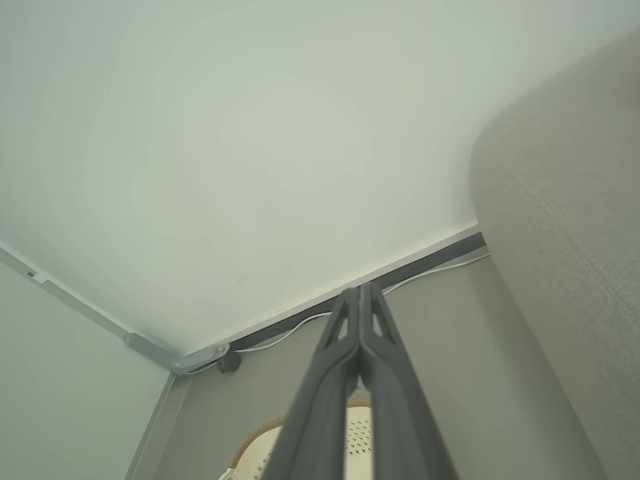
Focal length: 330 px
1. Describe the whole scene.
A dark grey gripper points toward the base of a plain white wall, where a thin pale cable runs along the grey floor. A large rounded object covered in greyish fabric fills the right side, and part of a cream item with small holes and a tan edge shows at the bottom.
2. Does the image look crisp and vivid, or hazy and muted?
It looks hazy and muted, with soft, low-contrast detail.
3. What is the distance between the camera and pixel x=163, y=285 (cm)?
roughly 88.8 centimetres
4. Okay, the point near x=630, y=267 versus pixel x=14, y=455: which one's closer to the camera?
the point near x=630, y=267
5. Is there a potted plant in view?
No, there is no potted plant in view.
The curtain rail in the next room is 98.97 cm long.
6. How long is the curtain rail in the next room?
The curtain rail in the next room is 98.97 cm long.
